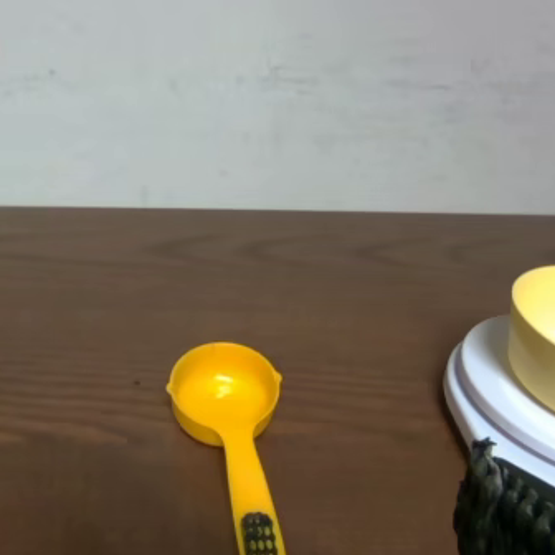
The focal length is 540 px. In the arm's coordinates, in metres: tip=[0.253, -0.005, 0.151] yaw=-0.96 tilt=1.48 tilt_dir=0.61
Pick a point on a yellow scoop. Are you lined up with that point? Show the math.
Yellow scoop: at (223, 387)
Going straight down, the gripper lands: below the image
Error right in the image ≈ 0.012 m
Error up in the image ≈ 0.204 m
Image right, in the arm's axes = (cos(yaw), sin(yaw)) = (cos(-0.96), sin(-0.96)) = (0.574, -0.819)
Image up, in the arm's axes = (-sin(yaw), cos(yaw)) = (0.819, 0.574)
Move = error right * image right + error up * image up = 0.012 * (0.574, -0.819) + 0.204 * (0.819, 0.574) = (0.174, 0.107) m
Goal = tip + move = (0.253, -0.005) + (0.174, 0.107) = (0.427, 0.102) m
Length of the move = sqrt(0.174^2 + 0.107^2) = 0.204 m
Lined up (within 0.02 m)? 0.204 >= 0.02, so no
